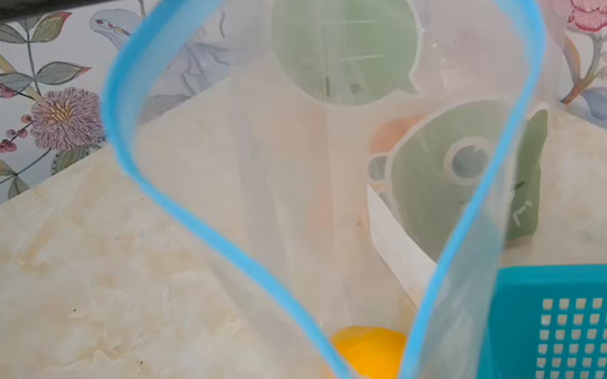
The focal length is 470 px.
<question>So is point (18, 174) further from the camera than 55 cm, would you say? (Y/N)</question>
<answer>Y.</answer>
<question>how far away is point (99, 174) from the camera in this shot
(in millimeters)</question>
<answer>The depth is 641 mm.</answer>
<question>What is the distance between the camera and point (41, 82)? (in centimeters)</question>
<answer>About 65.4 cm from the camera.</answer>
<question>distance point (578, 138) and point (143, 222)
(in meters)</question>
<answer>Roughly 0.500 m in a straight line.</answer>
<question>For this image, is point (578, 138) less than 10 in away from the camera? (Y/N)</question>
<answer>N.</answer>
